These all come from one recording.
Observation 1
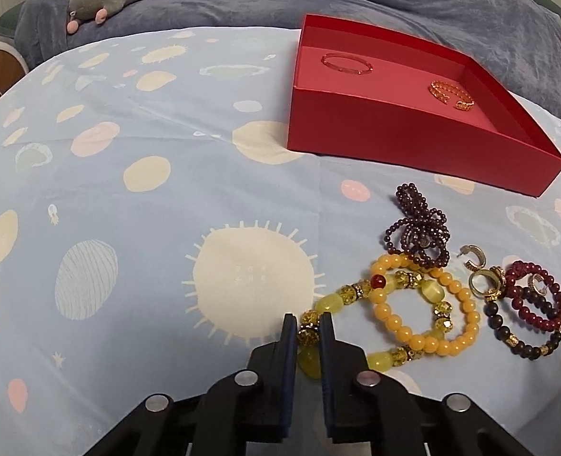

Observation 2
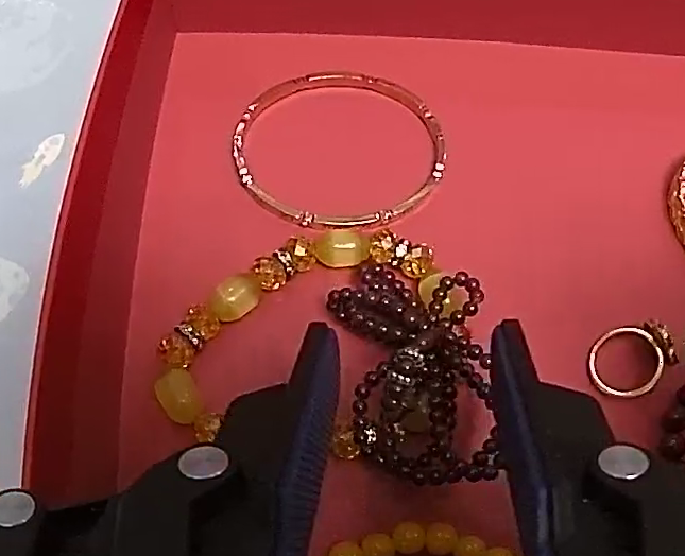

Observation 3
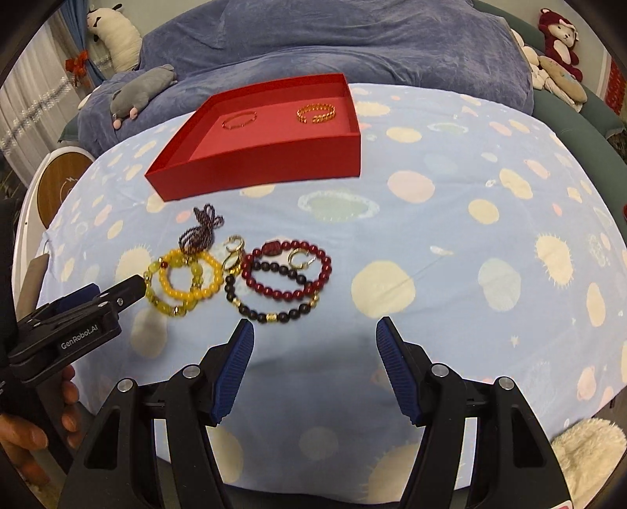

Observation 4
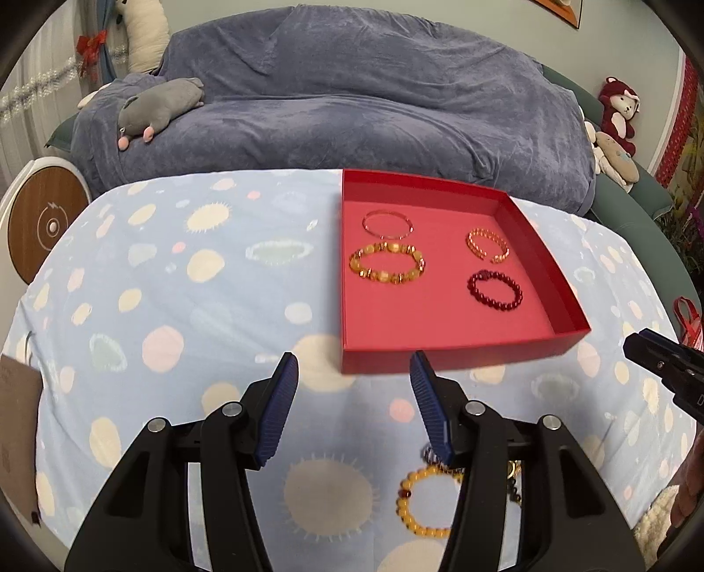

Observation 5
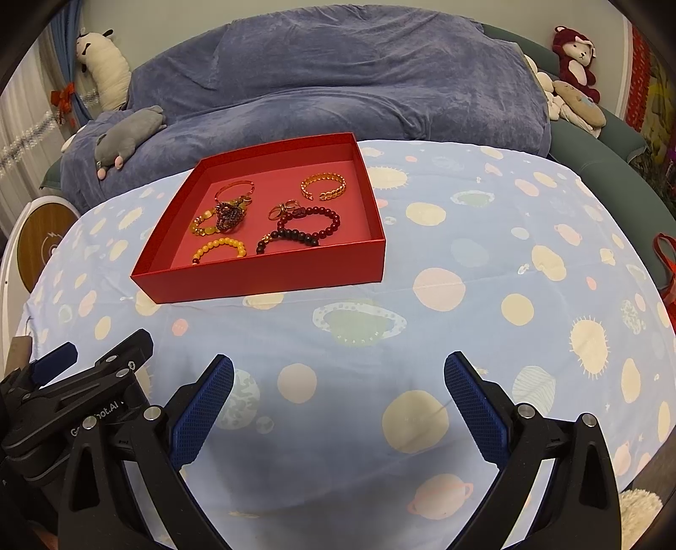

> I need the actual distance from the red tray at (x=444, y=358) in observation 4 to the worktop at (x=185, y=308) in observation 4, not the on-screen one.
23.5 cm
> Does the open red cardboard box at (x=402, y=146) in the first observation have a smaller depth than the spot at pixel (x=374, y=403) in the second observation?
no
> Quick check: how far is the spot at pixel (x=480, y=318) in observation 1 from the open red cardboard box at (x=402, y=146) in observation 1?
12.2 cm
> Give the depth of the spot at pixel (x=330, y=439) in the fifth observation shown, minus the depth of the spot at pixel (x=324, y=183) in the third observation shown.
-7.8 cm
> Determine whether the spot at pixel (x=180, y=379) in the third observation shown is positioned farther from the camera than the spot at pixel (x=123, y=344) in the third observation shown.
no
